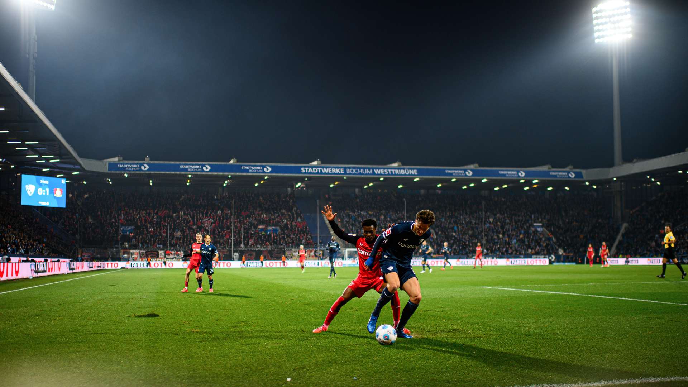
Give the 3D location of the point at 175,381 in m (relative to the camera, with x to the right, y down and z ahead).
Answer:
(-1.78, 1.99, 5.33)

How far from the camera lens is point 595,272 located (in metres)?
30.0

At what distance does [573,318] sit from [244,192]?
53.5m

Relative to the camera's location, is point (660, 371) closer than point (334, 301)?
Yes

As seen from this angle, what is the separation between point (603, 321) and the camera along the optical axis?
9508 millimetres

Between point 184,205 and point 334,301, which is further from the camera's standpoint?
point 184,205

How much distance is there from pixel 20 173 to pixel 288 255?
81.8 feet

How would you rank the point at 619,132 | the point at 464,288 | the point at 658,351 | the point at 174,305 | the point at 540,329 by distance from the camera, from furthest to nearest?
the point at 619,132
the point at 464,288
the point at 174,305
the point at 540,329
the point at 658,351

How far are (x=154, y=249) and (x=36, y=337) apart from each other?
137ft

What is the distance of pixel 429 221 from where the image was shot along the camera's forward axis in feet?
24.7

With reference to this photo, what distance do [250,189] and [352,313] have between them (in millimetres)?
53160

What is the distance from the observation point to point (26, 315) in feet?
35.6

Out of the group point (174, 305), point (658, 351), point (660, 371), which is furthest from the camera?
point (174, 305)

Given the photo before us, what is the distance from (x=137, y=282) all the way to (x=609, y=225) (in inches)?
2103

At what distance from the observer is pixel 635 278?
2256cm

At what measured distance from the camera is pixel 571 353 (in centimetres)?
675

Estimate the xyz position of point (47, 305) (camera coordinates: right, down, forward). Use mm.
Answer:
(-7613, 2866, 12953)

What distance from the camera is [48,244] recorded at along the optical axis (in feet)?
144

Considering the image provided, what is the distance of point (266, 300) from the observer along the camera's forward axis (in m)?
14.3

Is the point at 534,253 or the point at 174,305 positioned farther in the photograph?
the point at 534,253

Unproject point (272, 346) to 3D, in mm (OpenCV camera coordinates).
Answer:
(-1035, 2207, 7270)

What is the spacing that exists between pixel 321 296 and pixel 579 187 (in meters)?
58.2

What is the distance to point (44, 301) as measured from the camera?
13.9 meters
